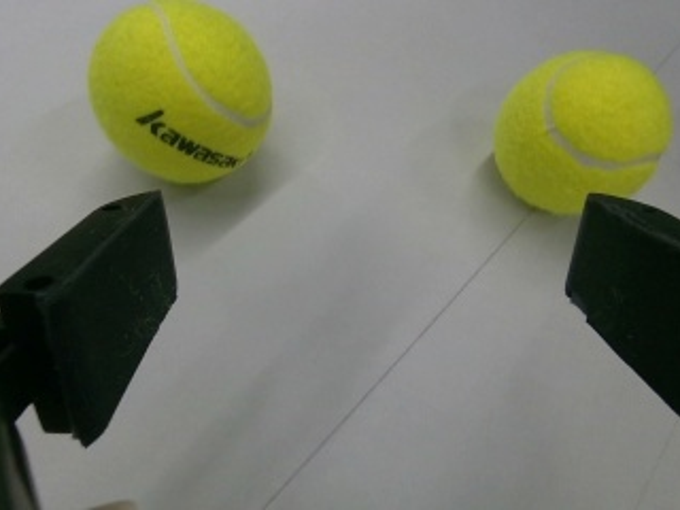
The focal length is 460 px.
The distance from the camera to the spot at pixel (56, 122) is 0.21m.
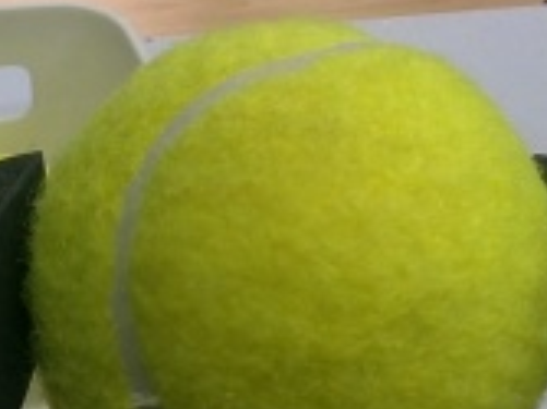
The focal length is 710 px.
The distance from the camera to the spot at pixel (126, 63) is 0.23m.
